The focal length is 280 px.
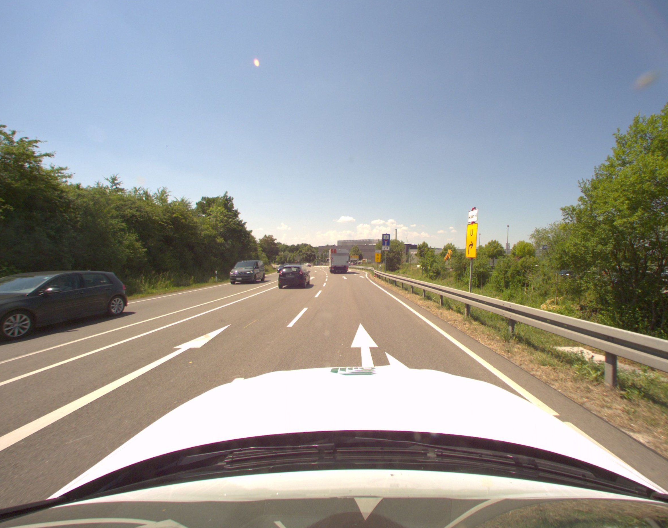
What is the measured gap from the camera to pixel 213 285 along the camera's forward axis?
21871 mm

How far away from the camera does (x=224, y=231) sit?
34339 millimetres

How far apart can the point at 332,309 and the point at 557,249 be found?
50.4 ft

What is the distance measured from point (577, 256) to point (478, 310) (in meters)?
13.3

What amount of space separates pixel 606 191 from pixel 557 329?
1078cm

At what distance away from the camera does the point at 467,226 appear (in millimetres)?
7398

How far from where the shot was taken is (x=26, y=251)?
1270cm

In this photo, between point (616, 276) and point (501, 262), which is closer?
point (616, 276)

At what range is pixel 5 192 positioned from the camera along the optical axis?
12.3 meters

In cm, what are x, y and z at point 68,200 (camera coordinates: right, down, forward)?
(-1399, -333, 1547)

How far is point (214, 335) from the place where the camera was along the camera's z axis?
20.3 feet

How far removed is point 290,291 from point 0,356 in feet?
36.6

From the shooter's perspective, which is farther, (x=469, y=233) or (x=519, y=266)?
(x=519, y=266)

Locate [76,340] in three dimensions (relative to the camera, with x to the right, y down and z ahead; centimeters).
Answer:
(-536, 158, 611)

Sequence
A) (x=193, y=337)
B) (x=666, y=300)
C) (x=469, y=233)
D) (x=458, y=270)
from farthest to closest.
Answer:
(x=458, y=270) → (x=666, y=300) → (x=469, y=233) → (x=193, y=337)

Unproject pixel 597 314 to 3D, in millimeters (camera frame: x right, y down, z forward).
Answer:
(13806, 2630, 13686)

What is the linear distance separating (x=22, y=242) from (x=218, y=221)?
22.7 meters

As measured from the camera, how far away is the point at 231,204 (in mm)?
33604

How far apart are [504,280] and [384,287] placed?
47.6 feet

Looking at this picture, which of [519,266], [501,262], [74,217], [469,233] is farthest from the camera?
[501,262]

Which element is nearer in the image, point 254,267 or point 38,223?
point 38,223

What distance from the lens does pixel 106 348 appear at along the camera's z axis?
546 centimetres

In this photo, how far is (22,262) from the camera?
12.8 m
